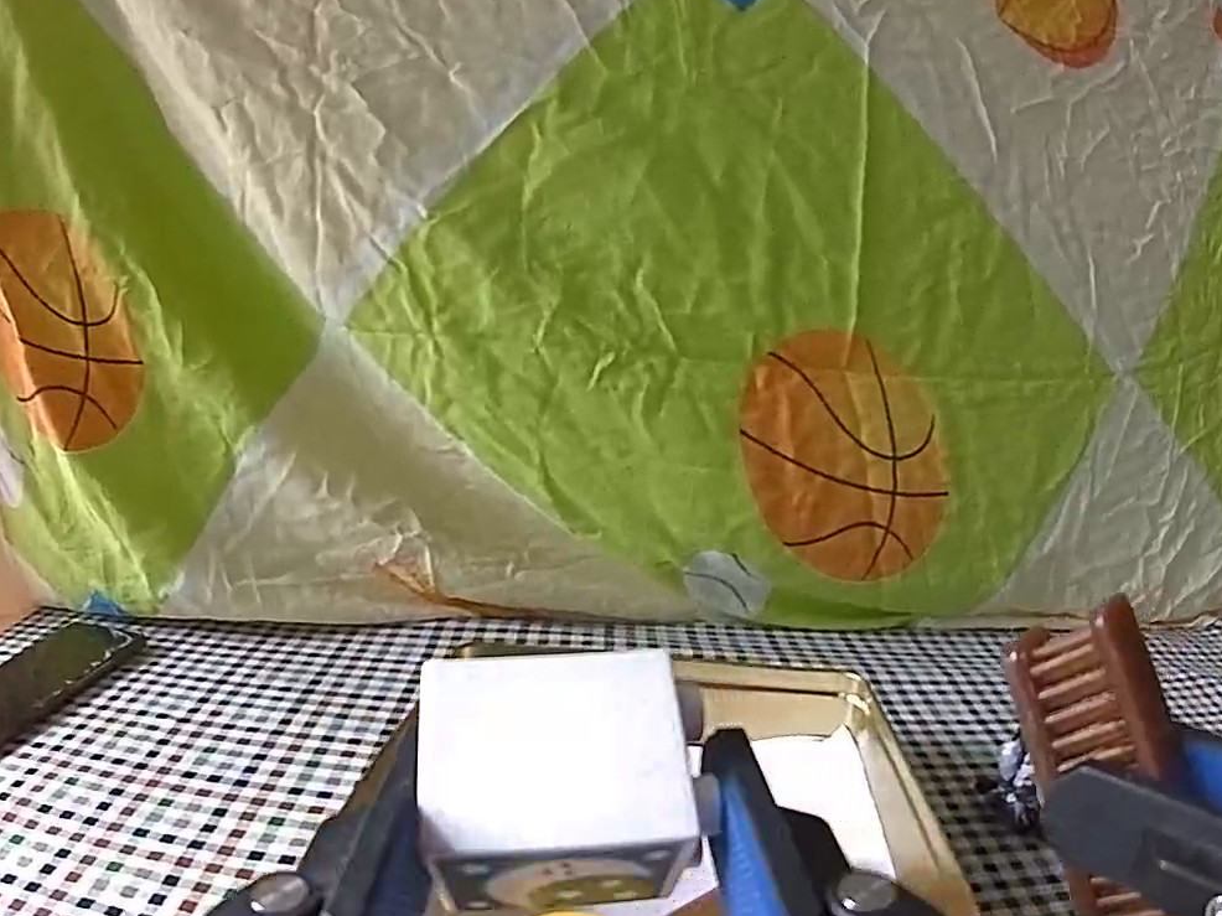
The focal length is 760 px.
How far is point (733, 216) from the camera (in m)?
0.403
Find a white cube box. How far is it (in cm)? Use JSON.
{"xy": [555, 792], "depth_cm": 9.8}
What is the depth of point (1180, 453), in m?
0.465
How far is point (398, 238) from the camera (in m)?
0.397
